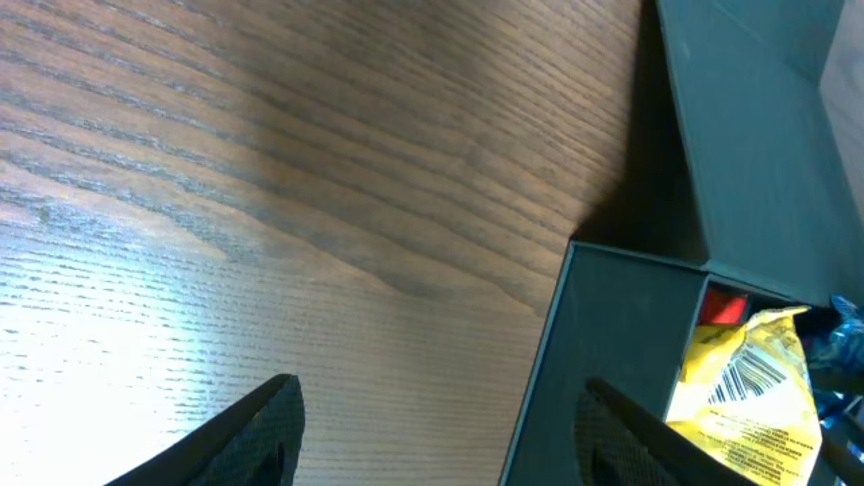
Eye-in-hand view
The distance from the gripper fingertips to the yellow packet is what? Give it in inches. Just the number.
7.5

